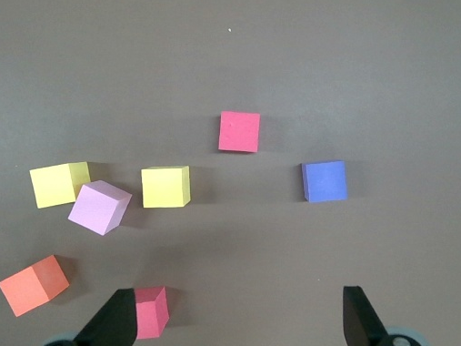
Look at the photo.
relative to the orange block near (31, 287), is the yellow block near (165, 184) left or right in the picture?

Right.

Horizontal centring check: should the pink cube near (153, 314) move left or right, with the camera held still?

Right.

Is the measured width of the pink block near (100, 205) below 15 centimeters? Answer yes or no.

Yes.

